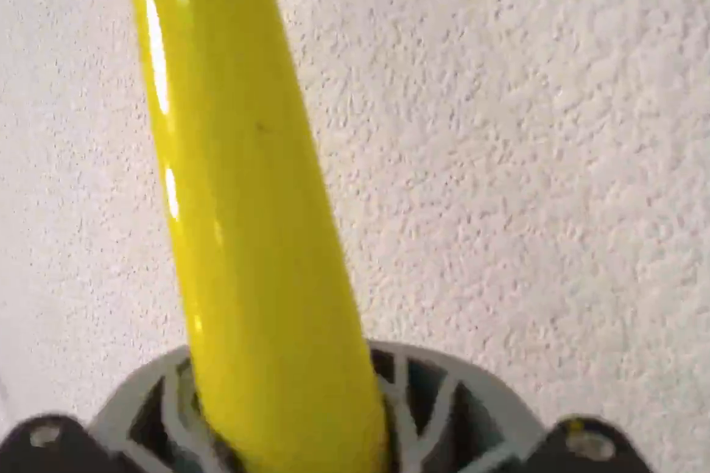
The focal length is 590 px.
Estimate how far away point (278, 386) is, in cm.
7.7
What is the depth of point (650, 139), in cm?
13.7
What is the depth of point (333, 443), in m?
0.07
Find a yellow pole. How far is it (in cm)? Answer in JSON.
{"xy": [281, 364], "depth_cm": 7.8}
